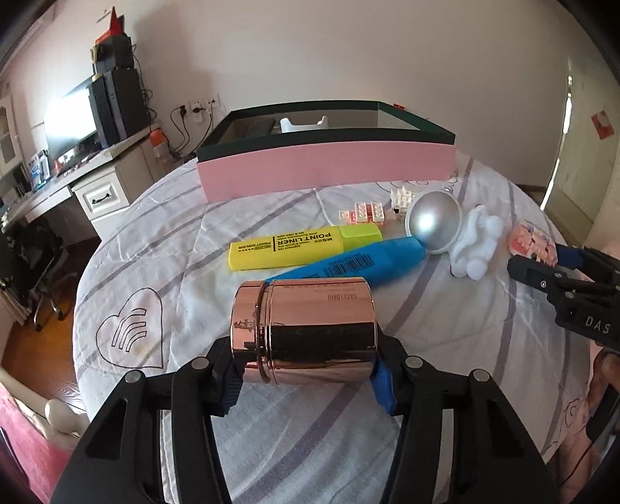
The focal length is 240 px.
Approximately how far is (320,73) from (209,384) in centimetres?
138.6

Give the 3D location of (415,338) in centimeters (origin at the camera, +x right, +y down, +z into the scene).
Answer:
(5.7, 4.3, 10.8)

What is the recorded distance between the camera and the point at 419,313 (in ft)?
0.391

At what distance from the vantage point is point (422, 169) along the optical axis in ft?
0.749

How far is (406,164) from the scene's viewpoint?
0.734 feet

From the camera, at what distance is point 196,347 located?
11.1 centimetres

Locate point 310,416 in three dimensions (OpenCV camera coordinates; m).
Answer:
(0.003, 0.068, 0.084)

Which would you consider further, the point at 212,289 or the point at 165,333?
the point at 212,289

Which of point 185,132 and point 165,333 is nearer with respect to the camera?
point 165,333

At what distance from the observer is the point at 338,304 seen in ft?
0.282

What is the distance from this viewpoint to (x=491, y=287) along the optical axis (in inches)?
4.87

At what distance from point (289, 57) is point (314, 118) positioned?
3.133 ft

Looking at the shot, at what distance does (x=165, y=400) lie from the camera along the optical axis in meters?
0.060

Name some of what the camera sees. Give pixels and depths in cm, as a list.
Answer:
- yellow highlighter (302, 246): 15.0 cm
- silver dome (434, 225): 13.6 cm
- bedspread (155, 240): 18.2 cm
- white figurine (477, 244): 11.4 cm
- pink open box (326, 171): 22.2 cm
- blue marker (349, 264): 13.3 cm

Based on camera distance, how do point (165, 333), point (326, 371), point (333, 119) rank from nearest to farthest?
point (326, 371) < point (165, 333) < point (333, 119)

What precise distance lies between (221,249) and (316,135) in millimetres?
131

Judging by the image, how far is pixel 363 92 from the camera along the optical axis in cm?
110.0
